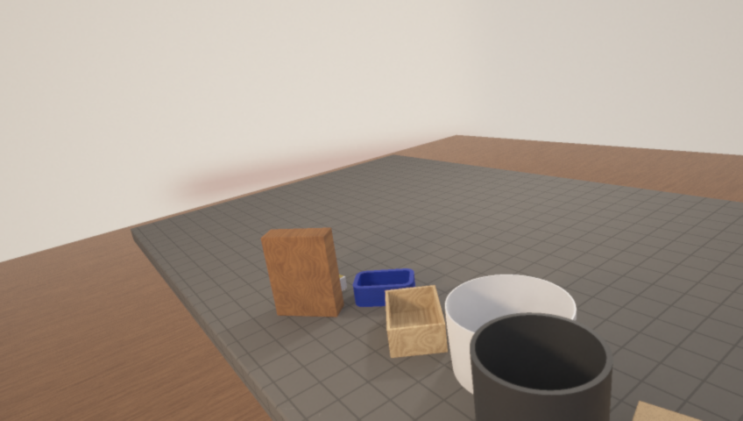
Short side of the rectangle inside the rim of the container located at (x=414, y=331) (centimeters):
5.1 cm
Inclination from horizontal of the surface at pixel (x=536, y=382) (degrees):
89 degrees
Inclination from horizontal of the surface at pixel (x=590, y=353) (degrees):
89 degrees
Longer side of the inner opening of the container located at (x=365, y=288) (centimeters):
6.3 cm
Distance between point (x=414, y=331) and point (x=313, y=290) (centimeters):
14.5 cm
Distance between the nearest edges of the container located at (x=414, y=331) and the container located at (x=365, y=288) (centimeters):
1.8 cm
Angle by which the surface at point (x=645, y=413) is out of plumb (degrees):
90 degrees
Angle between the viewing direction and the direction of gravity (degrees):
72 degrees
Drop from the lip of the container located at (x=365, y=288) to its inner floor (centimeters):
2.0 cm
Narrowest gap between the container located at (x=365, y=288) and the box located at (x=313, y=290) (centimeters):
1.4 cm
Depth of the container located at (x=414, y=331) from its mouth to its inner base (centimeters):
2.9 cm
